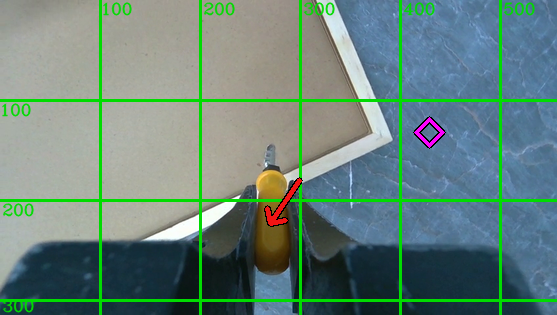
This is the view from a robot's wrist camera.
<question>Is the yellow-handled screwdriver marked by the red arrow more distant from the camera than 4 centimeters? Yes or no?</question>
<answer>yes</answer>
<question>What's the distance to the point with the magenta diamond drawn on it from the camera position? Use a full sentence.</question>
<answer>The estimated depth of the point with the magenta diamond drawn on it from the camera is 28.4 centimeters.</answer>
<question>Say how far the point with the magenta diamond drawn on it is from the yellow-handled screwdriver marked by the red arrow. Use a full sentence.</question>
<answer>Between the point with the magenta diamond drawn on it and the yellow-handled screwdriver marked by the red arrow, the distance is 25.1 centimeters.</answer>
